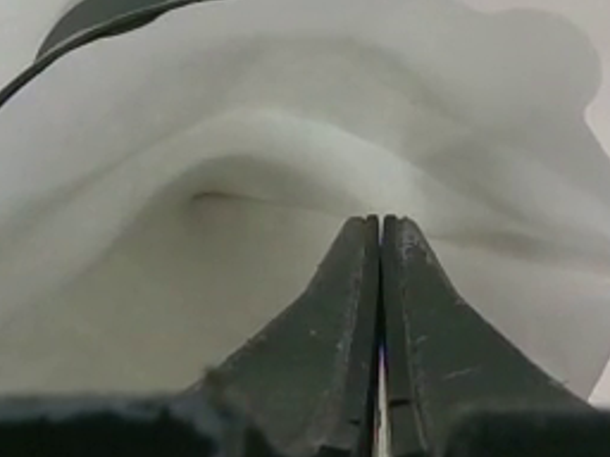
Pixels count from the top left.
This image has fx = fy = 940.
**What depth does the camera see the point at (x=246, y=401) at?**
About 80 millimetres

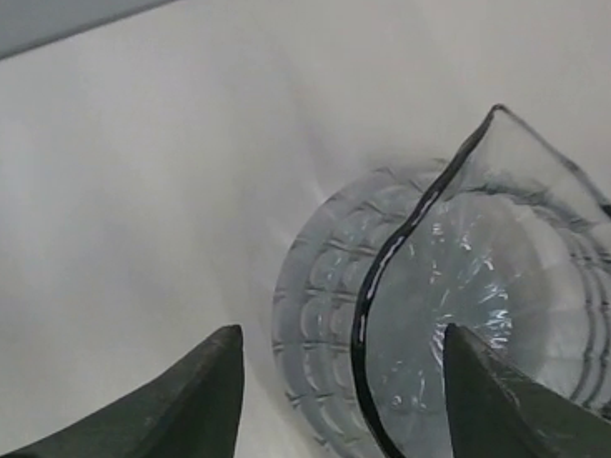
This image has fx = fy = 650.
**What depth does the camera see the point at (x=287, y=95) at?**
About 234 millimetres

